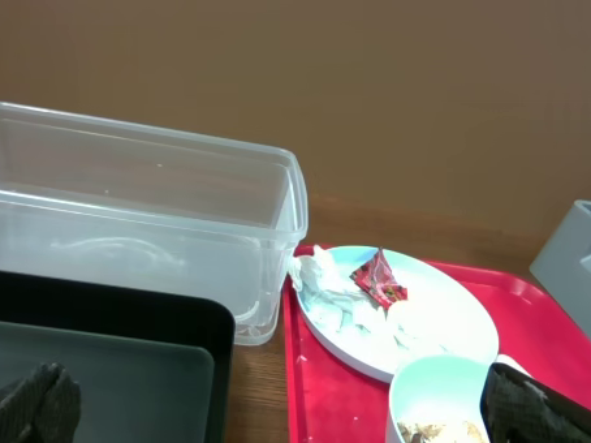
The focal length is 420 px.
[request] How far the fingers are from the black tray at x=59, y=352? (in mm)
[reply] 257
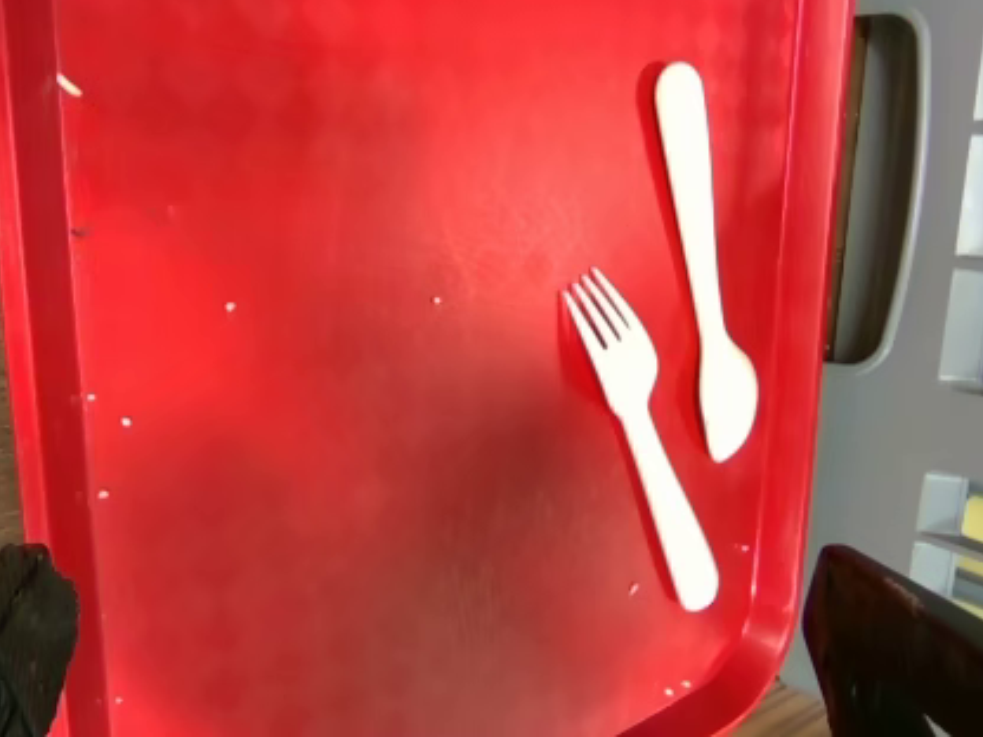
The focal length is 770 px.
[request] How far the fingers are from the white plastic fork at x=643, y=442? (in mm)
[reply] 201
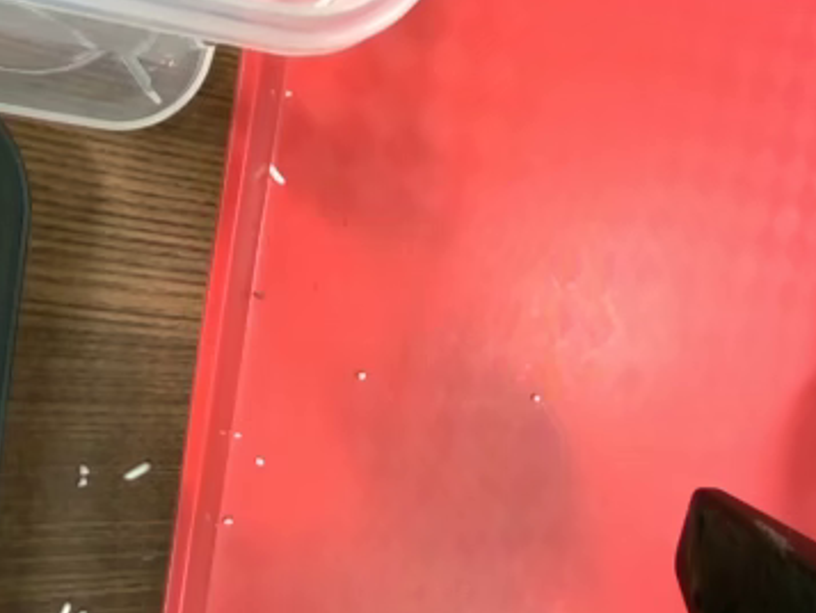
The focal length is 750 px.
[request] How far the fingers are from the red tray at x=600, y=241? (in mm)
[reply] 169
